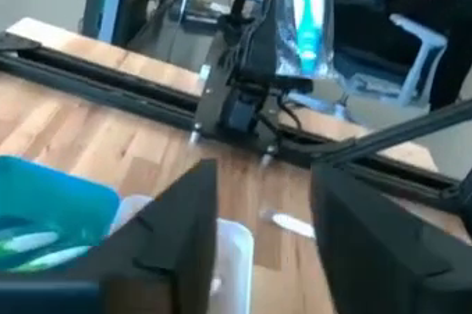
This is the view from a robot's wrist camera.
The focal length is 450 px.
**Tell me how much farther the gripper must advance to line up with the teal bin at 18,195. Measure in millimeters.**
279 mm

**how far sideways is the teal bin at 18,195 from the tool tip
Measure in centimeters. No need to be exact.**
Left 21 cm

